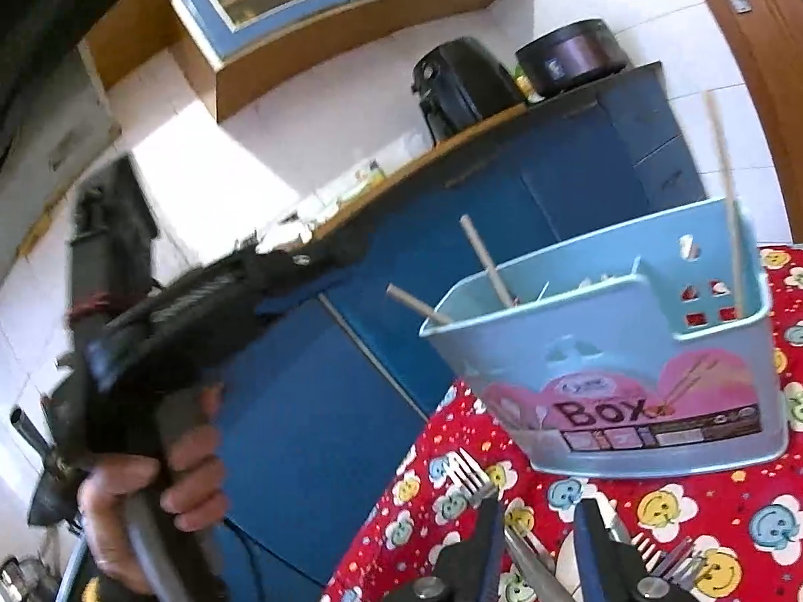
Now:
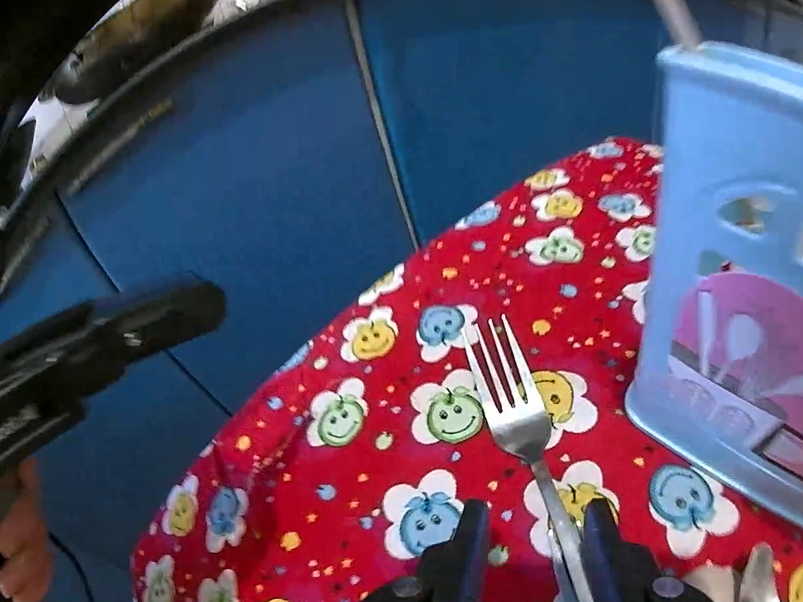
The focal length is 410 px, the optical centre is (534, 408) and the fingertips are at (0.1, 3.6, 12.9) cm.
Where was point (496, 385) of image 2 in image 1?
[469, 484]
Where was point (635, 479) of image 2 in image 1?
[539, 495]
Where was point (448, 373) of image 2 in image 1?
[447, 489]
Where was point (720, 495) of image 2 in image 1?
[586, 483]
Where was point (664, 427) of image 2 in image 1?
[545, 464]
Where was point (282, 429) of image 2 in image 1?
[373, 550]
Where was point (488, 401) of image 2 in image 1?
[467, 493]
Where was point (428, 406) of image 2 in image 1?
[441, 507]
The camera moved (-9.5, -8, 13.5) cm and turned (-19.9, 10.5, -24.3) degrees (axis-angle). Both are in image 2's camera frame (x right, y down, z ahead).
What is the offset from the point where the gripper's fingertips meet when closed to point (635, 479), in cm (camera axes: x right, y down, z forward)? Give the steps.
In image 1: (539, 495)
Lens distortion: small
Corrected for the turn = (539, 495) rotated by (19.9, -10.5, 24.3) degrees = (458, 333)
Shift in x = 458 - 635 = -177 px
Pixels from centre = 458 - 534 = -76 px
Depth = (focal length * move right - pixels from centre * move ahead) / shift = (410 * (-9.5) - (-76) * 13.5) / (-177) = (-3895 - (-1026)) / (-177) = -2869 / (-177) = 16.2 cm
Right of the camera = (x - centre x) * depth / focal length = (635 - 534) * 16.2 / 410 = 4.0 cm
Down from the camera = (y - centre y) * depth / focal length = (479 - 408) * 16.2 / 410 = 2.8 cm
Offset = (right, down, depth) - fingertips = (4.0, 2.8, 16.2) - (0.1, 3.6, 12.9) = (3.9, -0.8, 3.3) cm
Between the fingers? no
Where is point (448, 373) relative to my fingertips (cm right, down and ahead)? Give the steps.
In image 1: (447, 489)
Lens distortion: small
Corrected for the turn = (447, 489) rotated by (19.9, -10.5, 24.3) degrees = (368, 286)
Shift in y = 286 - 373 = -87 px
Pixels from centre = 286 - 408 = -122 px
Depth = (focal length * move down - pixels from centre * move ahead) / shift = (410 * (-8) - (-122) * 13.5) / (-87) = (-3280 - (-1647)) / (-87) = -1633 / (-87) = 18.8 cm
Right of the camera = (x - centre x) * depth / focal length = (448 - 534) * 18.8 / 410 = -3.9 cm
Down from the camera = (y - centre y) * depth / focal length = (373 - 408) * 18.8 / 410 = -1.6 cm
Offset = (right, down, depth) - fingertips = (-3.9, -1.6, 18.8) - (0.1, 3.6, 12.9) = (-4.0, -5.2, 5.9) cm
Between the fingers? no
